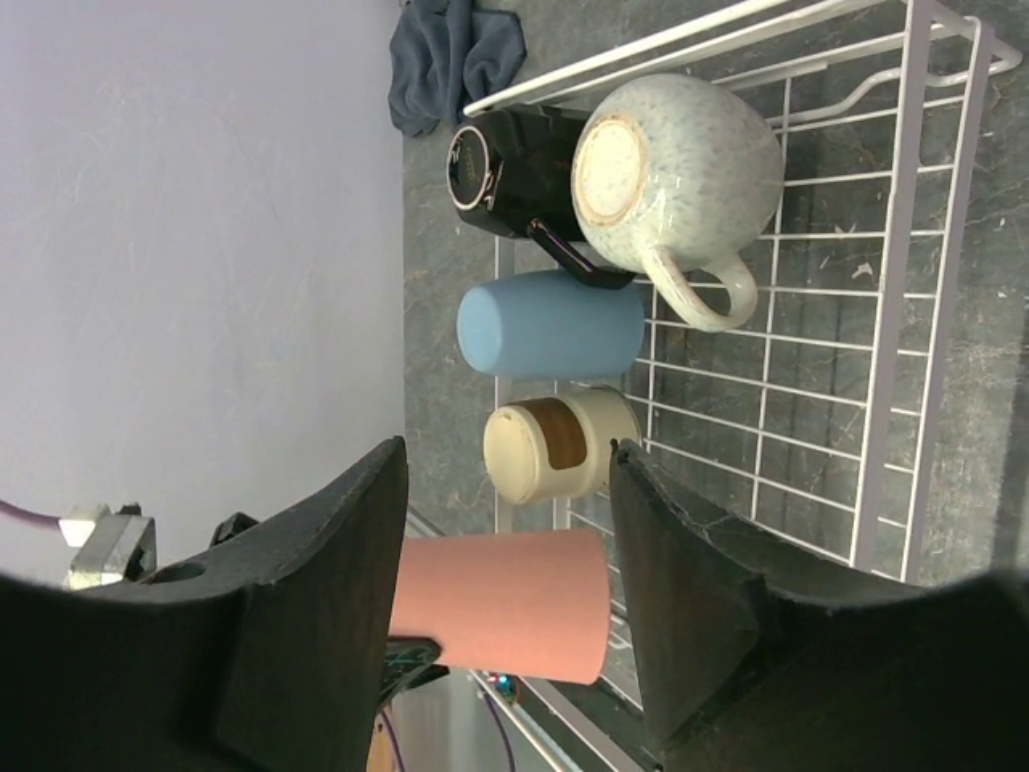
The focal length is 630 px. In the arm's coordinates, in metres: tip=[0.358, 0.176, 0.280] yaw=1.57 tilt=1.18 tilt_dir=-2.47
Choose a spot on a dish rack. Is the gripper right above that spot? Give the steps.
Dish rack: at (795, 418)
Spot straight below the gripper: (925, 403)
Error right in the picture: about -0.092 m
Error up in the picture: about -0.020 m
Picture right, in the arm's axes = (cos(yaw), sin(yaw)) = (cos(1.57), sin(1.57)) = (0.001, 1.000)
Picture up, in the arm's axes = (-sin(yaw), cos(yaw)) = (-1.000, 0.001)
Move = error right * picture right + error up * picture up = -0.092 * (0.001, 1.000) + (-0.020) * (-1.000, 0.001) = (0.020, -0.092) m
Target = tip + move = (0.358, 0.176) + (0.020, -0.092) = (0.378, 0.084) m
Length of the move = sqrt(0.020^2 + (-0.092)^2) = 0.094 m
Lined up (within 0.02 m)? 0.094 >= 0.02, so no
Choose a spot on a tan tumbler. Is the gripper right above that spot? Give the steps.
Tan tumbler: at (516, 603)
Spot straight below the gripper: (925, 403)
Error right in the picture: about -0.139 m
Error up in the picture: about -0.110 m
Picture right, in the arm's axes = (cos(yaw), sin(yaw)) = (cos(1.57), sin(1.57)) = (0.001, 1.000)
Picture up, in the arm's axes = (-sin(yaw), cos(yaw)) = (-1.000, 0.001)
Move = error right * picture right + error up * picture up = -0.139 * (0.001, 1.000) + (-0.110) * (-1.000, 0.001) = (0.110, -0.139) m
Target = tip + move = (0.358, 0.176) + (0.110, -0.139) = (0.468, 0.037) m
Length of the move = sqrt(0.110^2 + (-0.139)^2) = 0.177 m
Lined up (within 0.02 m)? 0.177 >= 0.02, so no
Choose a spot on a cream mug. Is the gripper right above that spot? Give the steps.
Cream mug: at (677, 168)
Spot straight below the gripper: (925, 403)
Error right in the picture: about -0.072 m
Error up in the picture: about 0.104 m
Picture right, in the arm's axes = (cos(yaw), sin(yaw)) = (cos(1.57), sin(1.57)) = (0.001, 1.000)
Picture up, in the arm's axes = (-sin(yaw), cos(yaw)) = (-1.000, 0.001)
Move = error right * picture right + error up * picture up = -0.072 * (0.001, 1.000) + 0.104 * (-1.000, 0.001) = (-0.104, -0.072) m
Target = tip + move = (0.358, 0.176) + (-0.104, -0.072) = (0.254, 0.104) m
Length of the move = sqrt((-0.104)^2 + (-0.072)^2) = 0.126 m
Lined up (within 0.02 m)? 0.126 >= 0.02, so no
